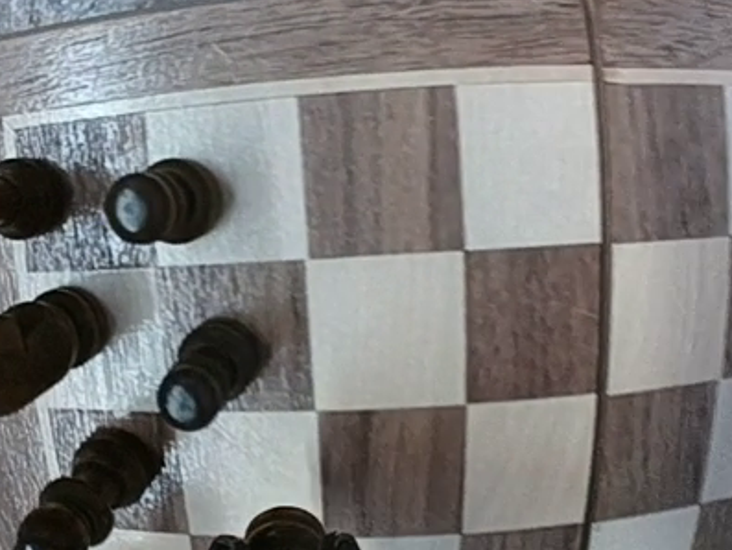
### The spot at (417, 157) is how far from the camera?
115 millimeters

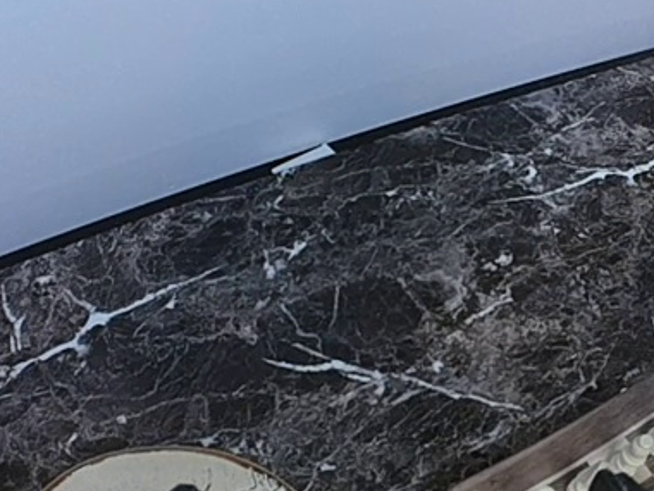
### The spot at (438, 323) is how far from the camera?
405 millimeters

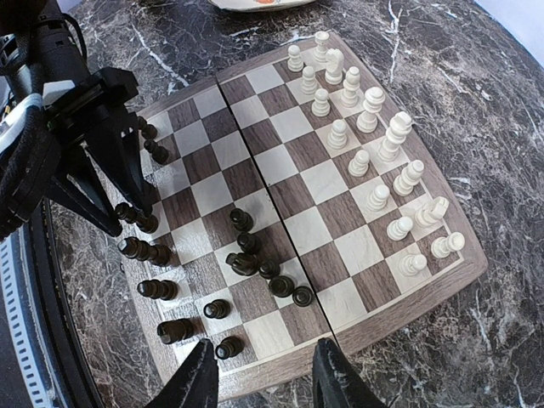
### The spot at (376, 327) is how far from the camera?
191 millimeters

